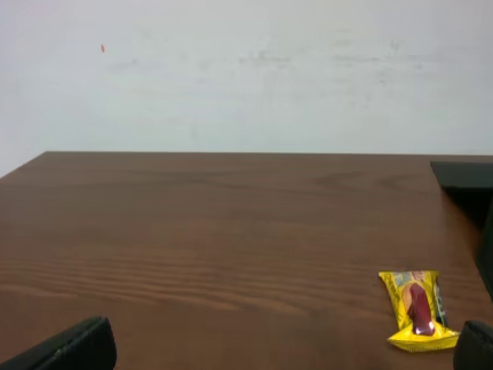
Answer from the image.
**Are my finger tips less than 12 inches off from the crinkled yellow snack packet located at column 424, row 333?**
Yes

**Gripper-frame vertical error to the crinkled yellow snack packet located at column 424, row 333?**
Down 5.1 inches

